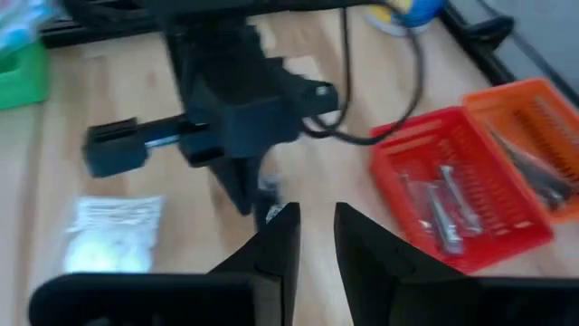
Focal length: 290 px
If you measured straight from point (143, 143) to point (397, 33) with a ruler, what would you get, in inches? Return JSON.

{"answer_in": 16.2}

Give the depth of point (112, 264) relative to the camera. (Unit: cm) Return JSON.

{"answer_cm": 25.7}

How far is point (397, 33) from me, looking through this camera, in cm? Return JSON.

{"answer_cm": 44.3}

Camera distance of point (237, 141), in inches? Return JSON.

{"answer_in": 6.0}

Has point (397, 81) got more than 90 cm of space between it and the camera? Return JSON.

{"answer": false}

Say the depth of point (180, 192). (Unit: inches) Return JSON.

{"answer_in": 12.5}

